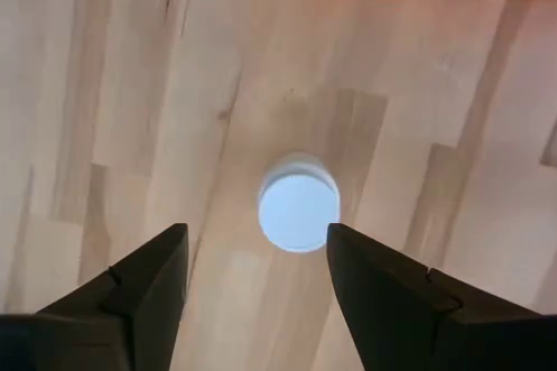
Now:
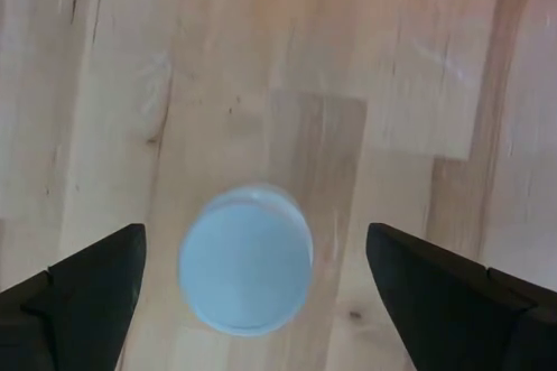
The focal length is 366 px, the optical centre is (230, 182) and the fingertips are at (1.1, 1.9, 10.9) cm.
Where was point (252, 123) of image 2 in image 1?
[300, 109]
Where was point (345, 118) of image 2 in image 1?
[370, 109]
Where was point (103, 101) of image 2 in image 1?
[187, 83]
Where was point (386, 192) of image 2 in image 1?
[394, 166]
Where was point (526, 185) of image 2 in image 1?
[496, 169]
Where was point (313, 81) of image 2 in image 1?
[350, 80]
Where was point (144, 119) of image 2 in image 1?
[218, 100]
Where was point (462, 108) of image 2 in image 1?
[458, 108]
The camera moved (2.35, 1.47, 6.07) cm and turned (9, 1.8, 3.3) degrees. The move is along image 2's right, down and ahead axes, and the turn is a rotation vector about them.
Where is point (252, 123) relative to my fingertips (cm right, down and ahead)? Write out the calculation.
Same point in image 1: (300, 109)
Lens distortion: small
Without the rotation = (300, 109) rotated by (-9, -1.8, -3.3) degrees = (284, 164)
Shift in y = 164 − 123 = 41 px
Pixels from centre = 164 − 182 = -18 px
Depth = (focal length × move down − pixels from centre × move ahead) ÷ shift = (366 × 1.47 − (-18) × 6.07) ÷ 41 = (538.02 − (-109.26)) ÷ 41 = 647.28 ÷ 41 = 15.8 cm
Right of the camera = (x − centre x) × depth ÷ focal length = (252 − 230) × 15.8 ÷ 366 = 0.9 cm
Down from the camera = (y − centre y) × depth ÷ focal length = (123 − 182) × 15.8 ÷ 366 = -2.5 cm
From the fingertips = (right, down, depth) − fingertips = (0.9, -2.5, 15.8) − (1.1, 1.9, 10.9) = (-0.2, -4.4, 4.9) cm
If I closed now, would that point be between the fingertips? no
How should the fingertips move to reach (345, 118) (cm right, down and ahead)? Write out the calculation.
Same point in image 1: (370, 109)
Lens distortion: small
Without the rotation = (370, 109) rotated by (-9, -1.8, -3.3) degrees = (352, 161)
Shift in y = 161 − 118 = 43 px
Pixels from centre = 161 − 182 = -21 px
Depth = (focal length × move down − pixels from centre × move ahead) ÷ shift = (366 × 1.47 − (-21) × 6.07) ÷ 43 = (538.02 − (-127.47)) ÷ 43 = 665.49 ÷ 43 = 15.5 cm
Right of the camera = (x − centre x) × depth ÷ focal length = (345 − 230) × 15.5 ÷ 366 = 4.9 cm
Down from the camera = (y − centre y) × depth ÷ focal length = (118 − 182) × 15.5 ÷ 366 = -2.7 cm
From the fingertips = (right, down, depth) − fingertips = (4.9, -2.7, 15.5) − (1.1, 1.9, 10.9) = (3.8, -4.6, 4.6) cm
If I closed now, would that point be between the fingertips? no
